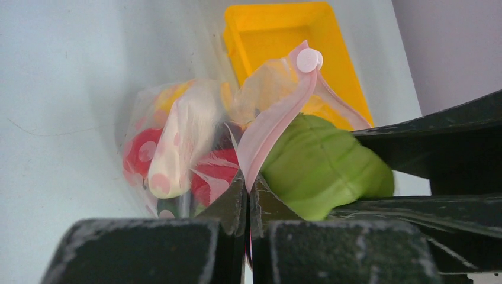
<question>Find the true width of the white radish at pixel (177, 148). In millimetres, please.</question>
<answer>The white radish at pixel (177, 148): about 49 mm.</answer>
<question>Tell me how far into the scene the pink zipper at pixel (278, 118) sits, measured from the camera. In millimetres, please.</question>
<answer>137 mm, roughly.</answer>
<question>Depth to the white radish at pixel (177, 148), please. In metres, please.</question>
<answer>Roughly 0.250 m from the viewpoint.</answer>
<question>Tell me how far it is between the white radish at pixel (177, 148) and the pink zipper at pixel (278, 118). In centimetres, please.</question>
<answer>Roughly 14.4 cm.</answer>
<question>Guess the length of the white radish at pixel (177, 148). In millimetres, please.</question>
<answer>That's around 128 mm.</answer>
